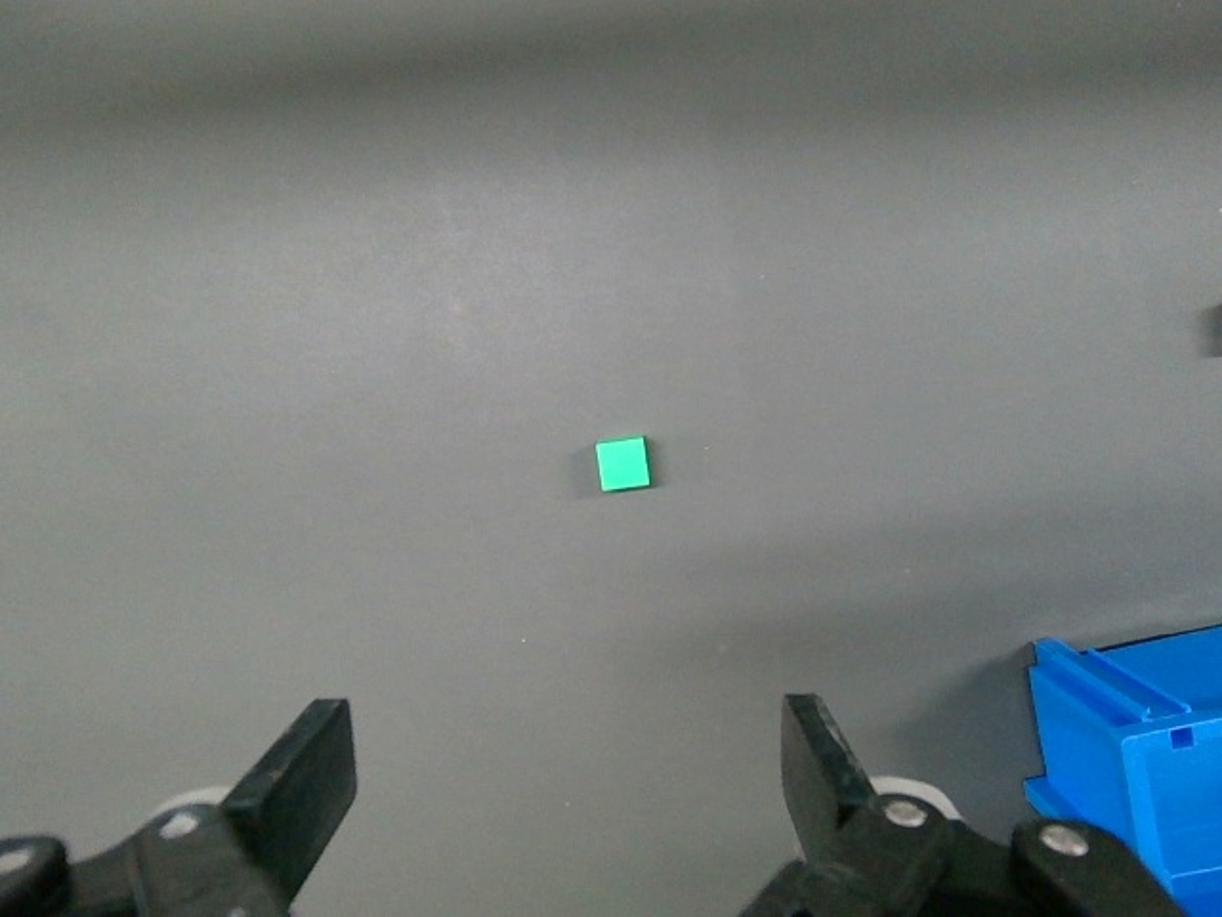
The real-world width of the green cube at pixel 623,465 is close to 3.6 cm.
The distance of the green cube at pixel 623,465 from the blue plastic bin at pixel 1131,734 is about 37.2 cm.
